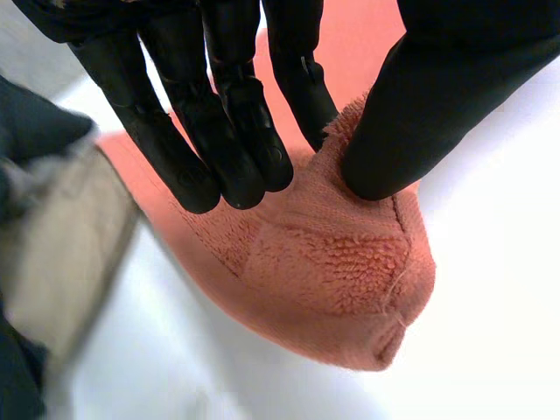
Please estimate how far the spot at pixel <495, 286> lies from the beige cloth @ <61, 246>. In metres, please. No need to be exact. Tell me briefly.
Answer:
My estimate is 0.30 metres.
Is the spot at pixel <97, 322> more distant from the camera than 0.1 metres?
Answer:
Yes.
How far is the spot at pixel <64, 299> to the spot at pixel <522, 234>? In metres, please. No need to be exact. Tell me briefly.
Answer:
About 0.31 metres.
How far away does the beige cloth @ <61, 246> sit from the point where this was shot? In metres, please. No need to be exact. Tell me briefly.
Answer:
Estimated at 0.26 metres.
I want to know how far the spot at pixel <522, 234> is from the camera. In metres, please. No need to be exact. Tell me briefly.
Answer:
Approximately 0.23 metres.
Depth reading at the spot at pixel <64, 299>? In metres, please. No need to be exact. Tell me briefly.
Answer:
The depth is 0.23 metres.
Between the spot at pixel <522, 370> and the spot at pixel <14, 39>, which is further from where the shot was taken? Tell me briefly.
Answer:
It's the spot at pixel <14, 39>.
